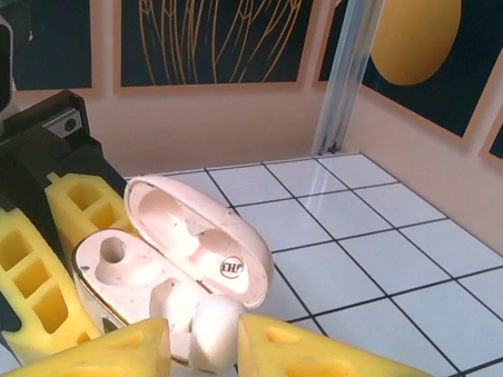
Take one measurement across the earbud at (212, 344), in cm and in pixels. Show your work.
Actual size: about 1.8 cm
Edge pixels: (207, 372), (222, 296)
Size in pixels = sqrt((222 - 207)^2 + (372 - 296)^2) = 77 px
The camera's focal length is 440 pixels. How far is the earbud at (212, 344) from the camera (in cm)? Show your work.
Distance from the camera = focal length * actual size / size in pixels = 440 * 1.8 / 77 = 10.3 cm
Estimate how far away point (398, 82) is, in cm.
69.4
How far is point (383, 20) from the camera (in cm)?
71.0
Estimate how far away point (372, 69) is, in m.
0.745
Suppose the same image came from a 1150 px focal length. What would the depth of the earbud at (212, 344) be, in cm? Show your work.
Distance from the camera = focal length * actual size / size in pixels = 1150 * 1.8 / 77 = 26.9 cm
